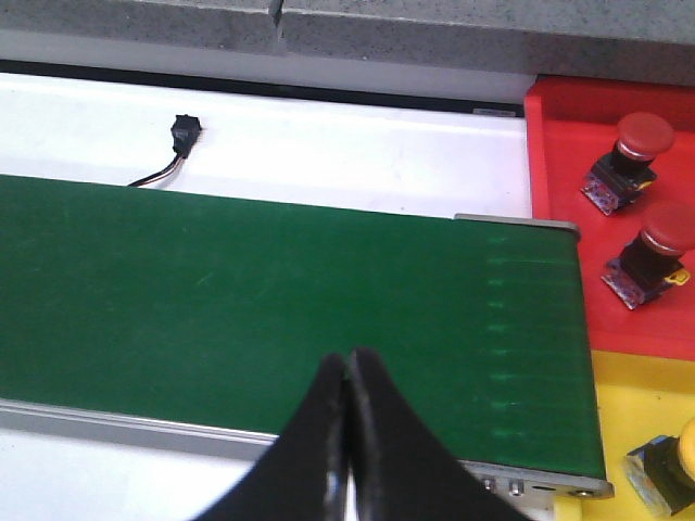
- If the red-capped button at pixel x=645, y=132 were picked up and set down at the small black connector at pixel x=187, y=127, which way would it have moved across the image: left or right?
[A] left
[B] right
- A
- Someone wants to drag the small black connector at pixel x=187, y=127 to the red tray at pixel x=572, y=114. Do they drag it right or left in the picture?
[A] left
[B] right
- B
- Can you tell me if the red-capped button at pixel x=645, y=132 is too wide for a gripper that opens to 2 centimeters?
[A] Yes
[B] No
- A
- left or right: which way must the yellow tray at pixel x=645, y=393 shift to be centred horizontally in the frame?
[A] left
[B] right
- A
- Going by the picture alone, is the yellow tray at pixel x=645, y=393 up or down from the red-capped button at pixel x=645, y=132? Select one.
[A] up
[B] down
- B
